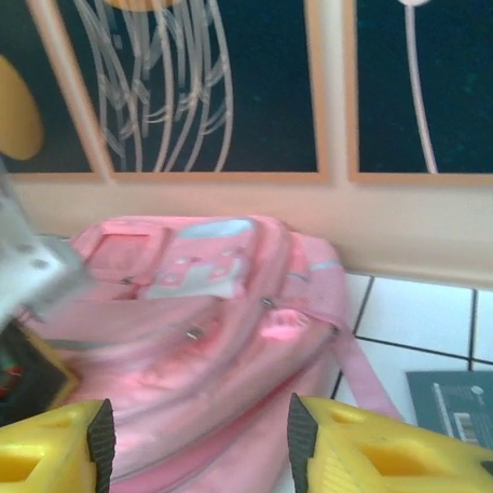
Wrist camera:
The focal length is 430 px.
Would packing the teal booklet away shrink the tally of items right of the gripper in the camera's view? Yes.
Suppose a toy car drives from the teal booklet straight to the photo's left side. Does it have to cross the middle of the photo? Yes.
